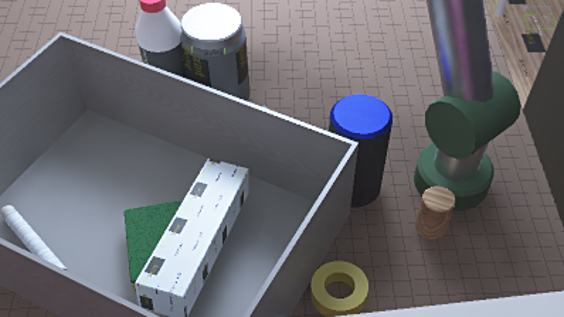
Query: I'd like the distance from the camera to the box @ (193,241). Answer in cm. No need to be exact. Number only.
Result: 62
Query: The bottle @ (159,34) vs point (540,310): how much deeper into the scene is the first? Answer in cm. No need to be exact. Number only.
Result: 46
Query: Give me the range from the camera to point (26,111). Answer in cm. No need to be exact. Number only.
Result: 75
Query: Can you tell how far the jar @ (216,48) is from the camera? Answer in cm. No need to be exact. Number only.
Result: 76
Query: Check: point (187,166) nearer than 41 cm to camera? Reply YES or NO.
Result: NO.
